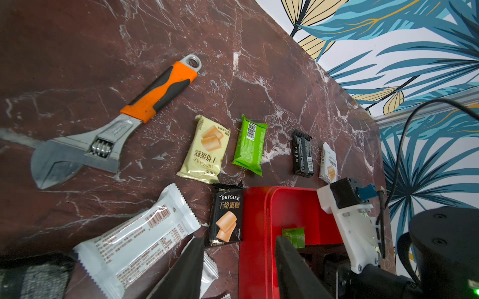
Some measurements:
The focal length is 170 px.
> By how much should the gripper move forward to bring its tips level with the marble? I need it in centimeters. Round it. Digits only.
13
> How big is the sideways gap from the hand to the marble, and which way? I need it in centimeters. Round it. Digits only. Count right as positive.
-16
> how far left-right is the orange-handled wrench at 180,74 relative to the hand
I need it in centimeters. Round it. Digits only. Use signs: + is right.
-7
> How far does the hand need to go straight ahead to be even with the black packet at 303,167? I need it in centimeters. Round it. Digits only.
20
> How far into the scene is the green packet at 248,155, counting from the camera? I need it in centimeters. Round it. Digits only.
25
> With a tolerance of 1.5 cm, is the gripper pointed at the green packet at 248,155?
no
> Determine the axial distance between the fingertips and the orange-handled wrench at 180,74. I need it in centimeters. Round it. Digits only.
16
> Looking at the image, is the black packet at 303,167 situated on the gripper's left or right?
right
